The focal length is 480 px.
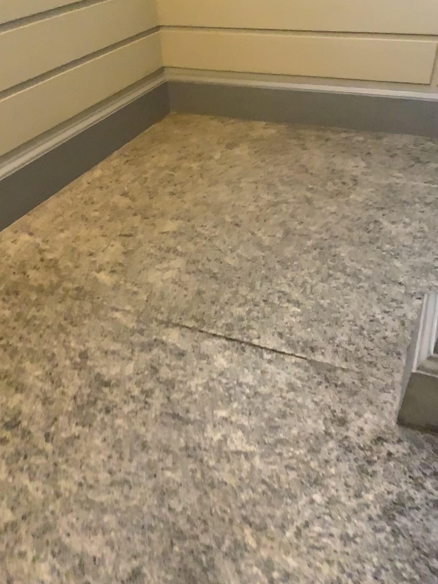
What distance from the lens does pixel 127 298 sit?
220cm

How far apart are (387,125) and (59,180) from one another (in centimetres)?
233

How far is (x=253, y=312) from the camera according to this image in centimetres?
208

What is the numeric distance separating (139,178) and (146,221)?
0.57 meters

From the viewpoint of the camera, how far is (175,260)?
2428mm

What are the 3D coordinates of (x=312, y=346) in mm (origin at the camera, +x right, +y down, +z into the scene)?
(371, 240, 1902)

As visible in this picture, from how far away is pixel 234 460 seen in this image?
153cm

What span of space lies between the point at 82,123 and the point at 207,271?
158 cm

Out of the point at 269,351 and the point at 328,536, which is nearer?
the point at 328,536

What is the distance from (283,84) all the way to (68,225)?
2009 millimetres

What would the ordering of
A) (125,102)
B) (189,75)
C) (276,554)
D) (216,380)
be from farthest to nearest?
(189,75) → (125,102) → (216,380) → (276,554)

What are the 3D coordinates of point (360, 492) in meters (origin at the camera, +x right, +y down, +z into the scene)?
(0.42, 0.61, 1.42)

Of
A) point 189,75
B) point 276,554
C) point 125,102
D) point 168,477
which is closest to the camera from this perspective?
point 276,554

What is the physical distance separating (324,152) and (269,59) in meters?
0.89

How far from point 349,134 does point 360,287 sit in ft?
6.08

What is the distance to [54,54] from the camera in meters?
2.87

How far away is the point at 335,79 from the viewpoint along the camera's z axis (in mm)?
3521

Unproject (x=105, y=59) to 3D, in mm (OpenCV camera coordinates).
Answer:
(-774, -1550, 3316)

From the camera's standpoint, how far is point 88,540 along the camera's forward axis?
136 cm

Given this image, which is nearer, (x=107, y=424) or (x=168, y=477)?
(x=168, y=477)

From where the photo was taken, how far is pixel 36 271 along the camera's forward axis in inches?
95.4

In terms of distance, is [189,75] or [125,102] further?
[189,75]

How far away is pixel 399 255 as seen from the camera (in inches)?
93.1
